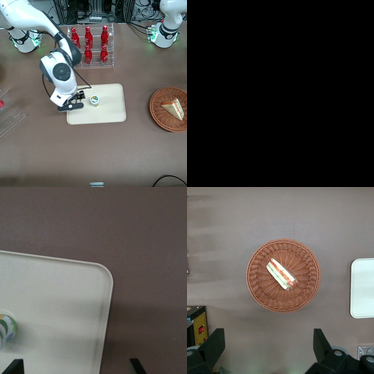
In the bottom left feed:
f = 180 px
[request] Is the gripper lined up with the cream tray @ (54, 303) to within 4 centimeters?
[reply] No.
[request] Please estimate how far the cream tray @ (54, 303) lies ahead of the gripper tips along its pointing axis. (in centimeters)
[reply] 17.1 centimeters.
